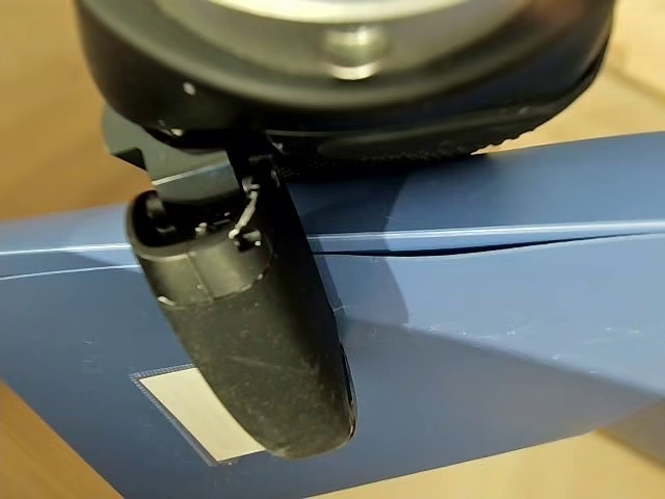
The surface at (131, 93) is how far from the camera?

5.3 cm

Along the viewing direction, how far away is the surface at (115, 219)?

9.1 cm

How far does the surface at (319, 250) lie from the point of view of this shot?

8.9 cm

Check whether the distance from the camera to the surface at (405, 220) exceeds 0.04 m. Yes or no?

yes

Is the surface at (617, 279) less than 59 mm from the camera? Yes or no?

no

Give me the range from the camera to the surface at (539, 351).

12.7 cm

